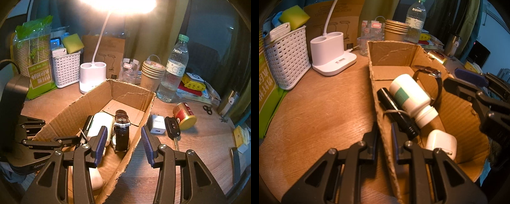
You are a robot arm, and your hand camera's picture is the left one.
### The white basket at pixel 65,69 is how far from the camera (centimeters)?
26.3 cm.

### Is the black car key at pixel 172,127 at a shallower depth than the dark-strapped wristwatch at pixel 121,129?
Nope.

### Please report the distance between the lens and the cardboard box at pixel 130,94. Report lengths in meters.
0.250 m.

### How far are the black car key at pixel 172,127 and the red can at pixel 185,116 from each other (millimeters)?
43 mm.

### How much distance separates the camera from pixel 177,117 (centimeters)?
23.2 cm.

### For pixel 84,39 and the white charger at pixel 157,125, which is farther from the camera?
Pixel 84,39.

